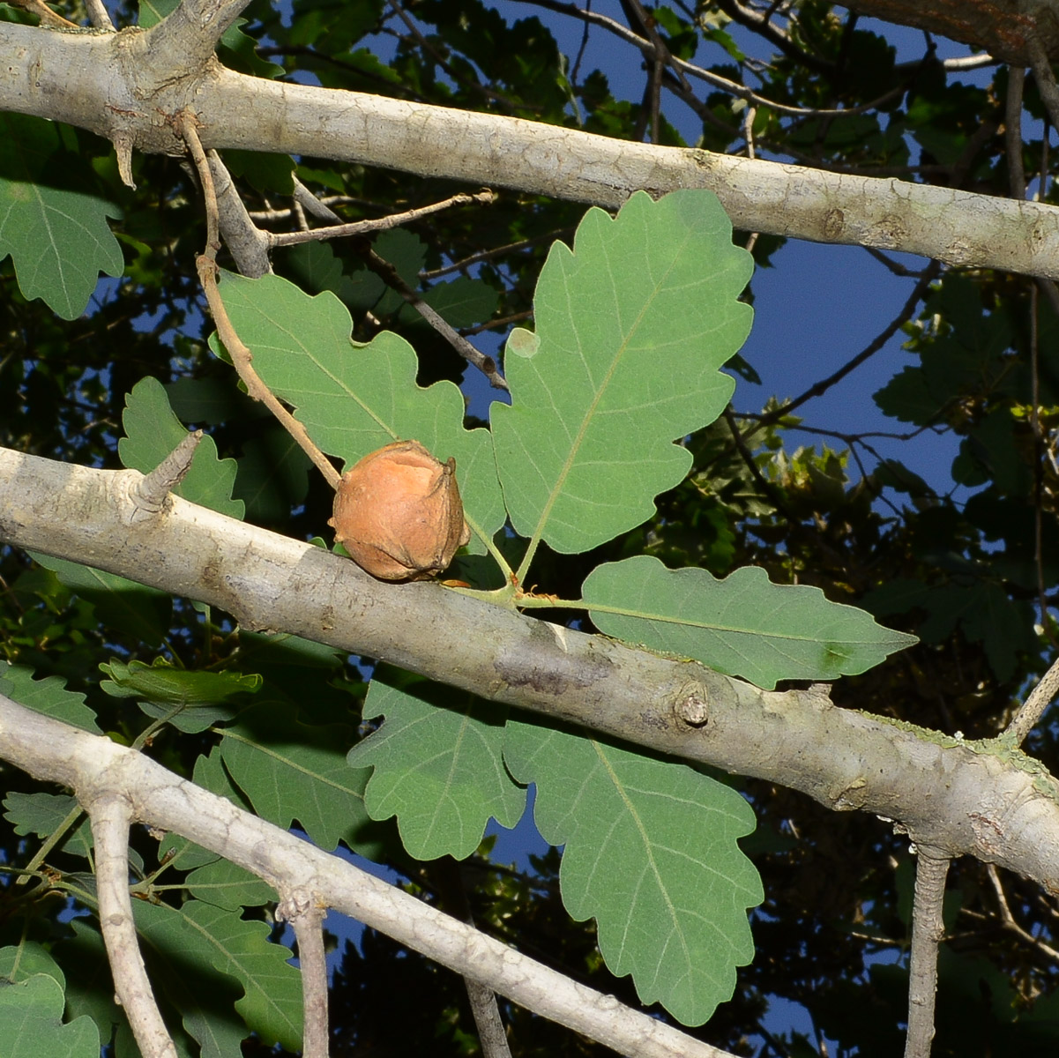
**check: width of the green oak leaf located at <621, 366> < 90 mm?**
Yes.

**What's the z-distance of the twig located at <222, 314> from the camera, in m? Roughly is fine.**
The twig located at <222, 314> sits about 0.33 m away.

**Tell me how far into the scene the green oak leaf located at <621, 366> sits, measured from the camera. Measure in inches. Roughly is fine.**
Roughly 14 in.

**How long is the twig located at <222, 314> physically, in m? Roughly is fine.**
around 0.09 m

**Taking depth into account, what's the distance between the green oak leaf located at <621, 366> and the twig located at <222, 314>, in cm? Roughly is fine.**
Roughly 9 cm in a straight line.

